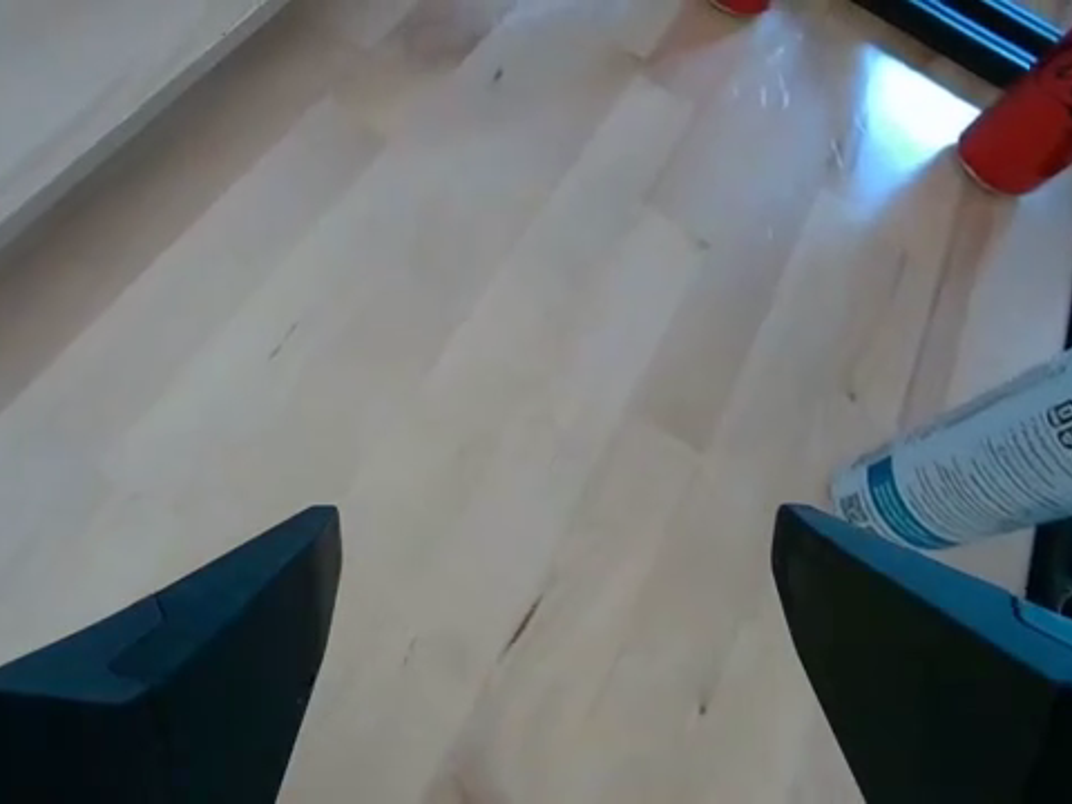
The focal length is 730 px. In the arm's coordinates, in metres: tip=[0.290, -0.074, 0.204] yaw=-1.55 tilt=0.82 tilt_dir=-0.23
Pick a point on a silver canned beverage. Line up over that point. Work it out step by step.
Silver canned beverage: at (1068, 438)
Going straight down, the gripper lands at: (375, 672)
Error right in the picture ≈ 0.225 m
Error up in the picture ≈ 0.071 m
Picture right, in the arm's axes = (cos(yaw), sin(yaw)) = (cos(-1.55), sin(-1.55)) = (0.021, -1.000)
Picture up, in the arm's axes = (-sin(yaw), cos(yaw)) = (1.000, 0.021)
Move = error right × picture right + error up × picture up = 0.225 × (0.021, -1.000) + 0.071 × (1.000, 0.021) = (0.076, -0.224) m
Target = tip + move = (0.290, -0.074) + (0.076, -0.224) = (0.366, -0.298) m
Length of the move = √(0.076² + (-0.224)²) = 0.237 m
Already lined up (within 0.02 m)? 0.237 ≥ 0.02, so no
